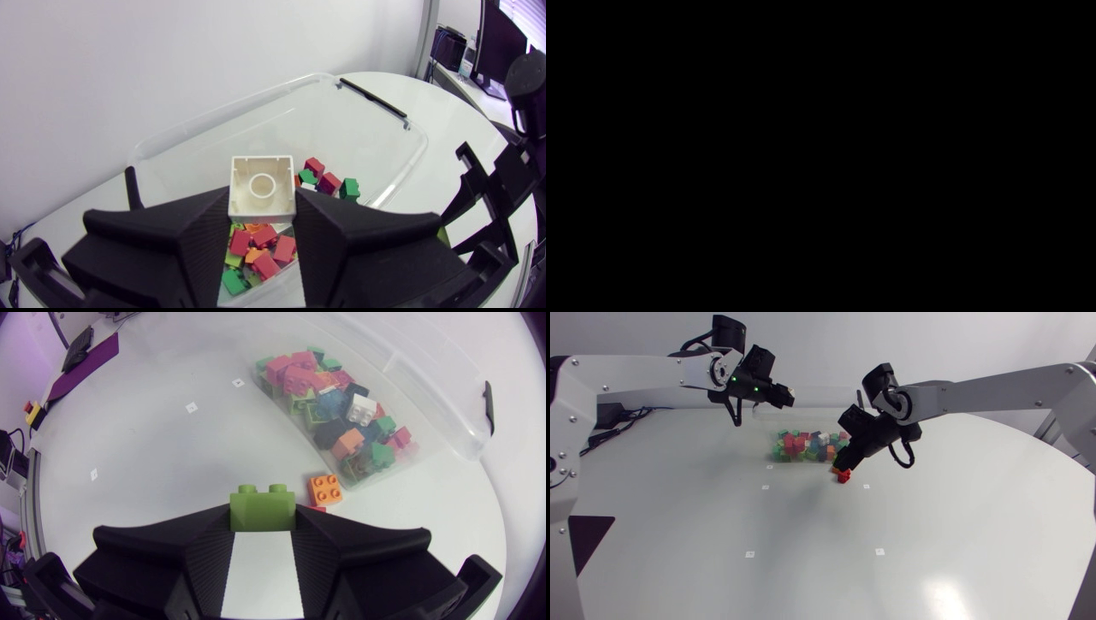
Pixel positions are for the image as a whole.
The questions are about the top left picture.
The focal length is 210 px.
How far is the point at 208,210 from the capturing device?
0.061m

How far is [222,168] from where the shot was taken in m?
0.264

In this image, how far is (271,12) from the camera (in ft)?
1.322

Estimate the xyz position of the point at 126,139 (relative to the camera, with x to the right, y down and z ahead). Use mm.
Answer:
(-312, -26, 358)

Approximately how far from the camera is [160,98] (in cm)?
36.7

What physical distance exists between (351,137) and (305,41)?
38.5cm

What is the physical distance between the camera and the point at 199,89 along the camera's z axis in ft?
1.362

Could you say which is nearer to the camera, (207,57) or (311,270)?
(311,270)

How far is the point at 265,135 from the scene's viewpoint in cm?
27.9

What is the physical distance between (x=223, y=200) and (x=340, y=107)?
240 mm

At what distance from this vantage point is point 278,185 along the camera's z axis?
0.322ft

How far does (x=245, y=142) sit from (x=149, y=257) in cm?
22.9

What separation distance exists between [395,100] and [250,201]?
63.7 centimetres

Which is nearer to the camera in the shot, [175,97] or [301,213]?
[301,213]

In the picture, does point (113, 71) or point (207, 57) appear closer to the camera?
point (113, 71)

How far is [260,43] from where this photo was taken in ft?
1.446

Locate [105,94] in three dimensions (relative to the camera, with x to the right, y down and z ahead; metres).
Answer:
(-0.315, -0.106, 0.278)
